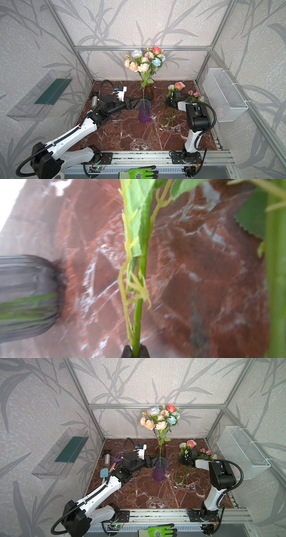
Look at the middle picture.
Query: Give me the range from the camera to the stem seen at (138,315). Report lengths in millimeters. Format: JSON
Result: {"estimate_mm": 87}
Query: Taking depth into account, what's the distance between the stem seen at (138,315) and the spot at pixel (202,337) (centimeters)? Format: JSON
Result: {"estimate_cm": 4.4}
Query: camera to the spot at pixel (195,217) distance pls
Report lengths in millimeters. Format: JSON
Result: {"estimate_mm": 96}
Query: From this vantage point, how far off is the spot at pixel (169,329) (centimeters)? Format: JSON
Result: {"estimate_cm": 10.2}
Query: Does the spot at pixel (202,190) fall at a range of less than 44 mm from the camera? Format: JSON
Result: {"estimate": false}
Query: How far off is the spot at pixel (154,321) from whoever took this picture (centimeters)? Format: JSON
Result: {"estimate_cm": 10.8}
